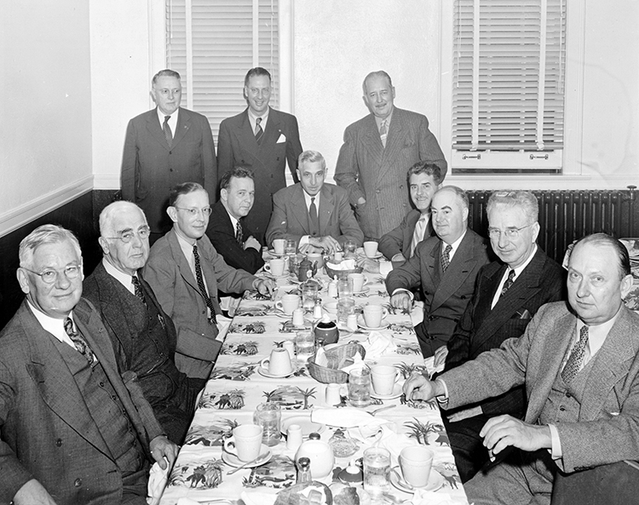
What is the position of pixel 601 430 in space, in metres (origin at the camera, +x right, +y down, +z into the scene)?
(0.90, 0.57, 2.43)

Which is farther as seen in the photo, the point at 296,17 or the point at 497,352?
the point at 296,17

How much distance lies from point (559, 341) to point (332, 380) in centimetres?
85

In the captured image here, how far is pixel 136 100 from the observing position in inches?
295

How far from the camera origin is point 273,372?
3.05 meters

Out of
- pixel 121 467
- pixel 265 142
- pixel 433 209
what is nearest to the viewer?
pixel 121 467

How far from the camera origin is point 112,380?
9.32ft

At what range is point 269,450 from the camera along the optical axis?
239 centimetres

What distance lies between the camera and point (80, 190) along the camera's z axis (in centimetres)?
719

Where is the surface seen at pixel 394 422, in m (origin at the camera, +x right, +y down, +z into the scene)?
(0.25, 0.58, 2.59)

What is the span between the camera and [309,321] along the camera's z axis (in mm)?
3854

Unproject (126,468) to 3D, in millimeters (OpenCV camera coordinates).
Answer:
(-718, 805, 2838)

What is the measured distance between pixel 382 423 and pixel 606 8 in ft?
20.0

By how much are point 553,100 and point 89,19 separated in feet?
15.0

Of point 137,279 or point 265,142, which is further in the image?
point 265,142

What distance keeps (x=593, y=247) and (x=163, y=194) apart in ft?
15.7

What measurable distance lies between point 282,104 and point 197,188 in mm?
3286

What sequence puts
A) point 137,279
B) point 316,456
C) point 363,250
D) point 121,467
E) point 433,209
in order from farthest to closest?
1. point 363,250
2. point 433,209
3. point 137,279
4. point 121,467
5. point 316,456

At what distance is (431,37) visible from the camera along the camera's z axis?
7.39m

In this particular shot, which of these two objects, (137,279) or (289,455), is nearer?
(289,455)

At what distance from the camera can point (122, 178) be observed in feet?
22.1

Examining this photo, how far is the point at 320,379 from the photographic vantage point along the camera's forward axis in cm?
296

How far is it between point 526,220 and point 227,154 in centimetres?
370
